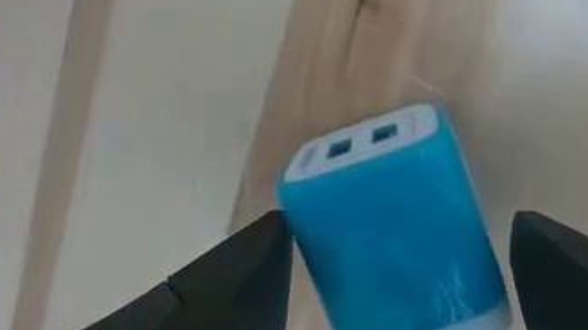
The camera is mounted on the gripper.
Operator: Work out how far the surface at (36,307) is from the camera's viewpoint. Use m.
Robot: The surface at (36,307) sits about 0.149 m away.
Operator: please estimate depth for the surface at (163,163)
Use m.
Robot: Looks like 0.133 m.
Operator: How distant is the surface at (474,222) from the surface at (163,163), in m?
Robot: Somewhere around 0.070 m.
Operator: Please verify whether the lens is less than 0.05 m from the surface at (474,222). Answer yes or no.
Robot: no
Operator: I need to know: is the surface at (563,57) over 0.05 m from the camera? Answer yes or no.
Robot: yes
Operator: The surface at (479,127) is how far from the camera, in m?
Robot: Depth: 0.120 m.
